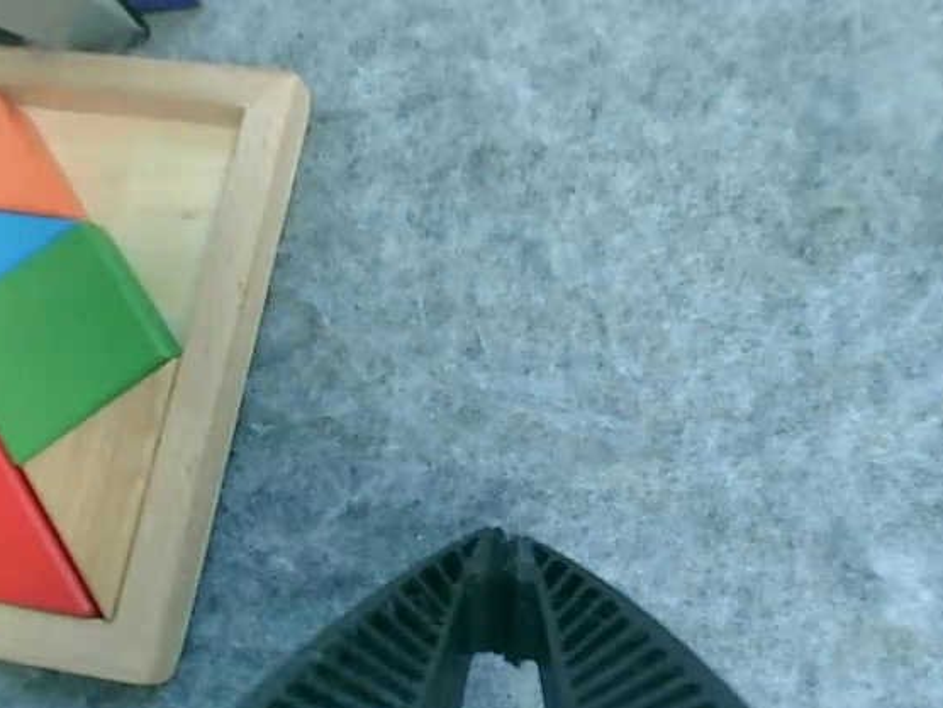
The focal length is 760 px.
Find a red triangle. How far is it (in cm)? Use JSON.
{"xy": [34, 576], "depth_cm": 13.7}
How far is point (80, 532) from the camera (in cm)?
13.9
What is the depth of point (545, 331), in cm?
14.9
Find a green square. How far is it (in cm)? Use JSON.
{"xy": [80, 335], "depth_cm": 14.4}
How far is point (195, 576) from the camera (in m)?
0.142
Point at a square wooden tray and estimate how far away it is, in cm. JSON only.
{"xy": [178, 153], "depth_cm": 16.0}
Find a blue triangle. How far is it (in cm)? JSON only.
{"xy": [19, 236], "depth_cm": 14.9}
